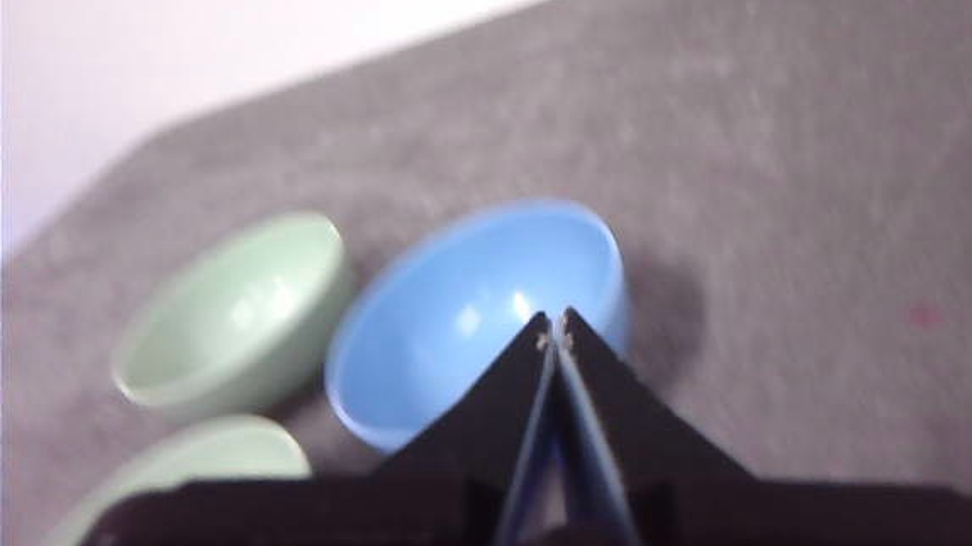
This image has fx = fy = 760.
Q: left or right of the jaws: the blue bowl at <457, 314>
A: Left
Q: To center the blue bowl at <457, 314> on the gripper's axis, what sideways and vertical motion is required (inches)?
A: Left by 1.9 inches, down by 5.0 inches
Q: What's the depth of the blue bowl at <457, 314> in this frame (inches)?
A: 15.0 inches
